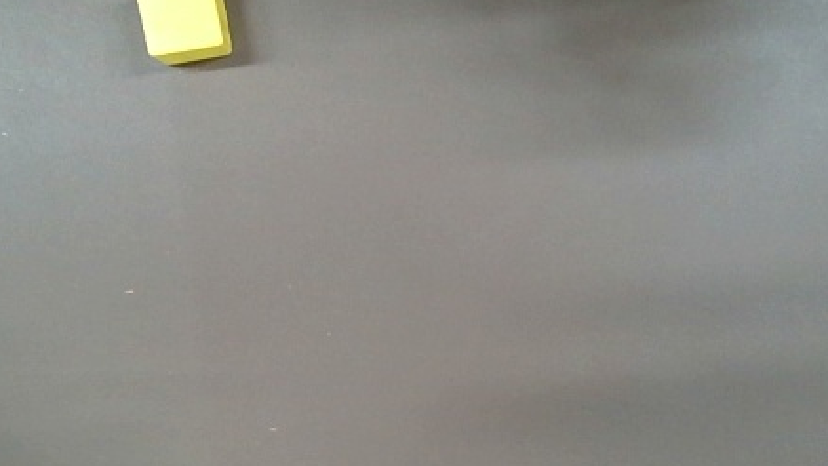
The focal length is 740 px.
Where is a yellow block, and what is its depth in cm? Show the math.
Pixel: (181, 4)
Edges: (143, 23), (223, 8)
Size in pixels = √((223 − 143)² + (23 − 8)²) = 81 px
Real size ≈ 5.2 cm
Distance from the camera = focal length × real size / size in pixels = 740 × 5.2 / 81 = 47.5 cm
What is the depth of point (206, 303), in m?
0.554
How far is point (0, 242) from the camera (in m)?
0.546
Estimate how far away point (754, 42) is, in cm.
51.2
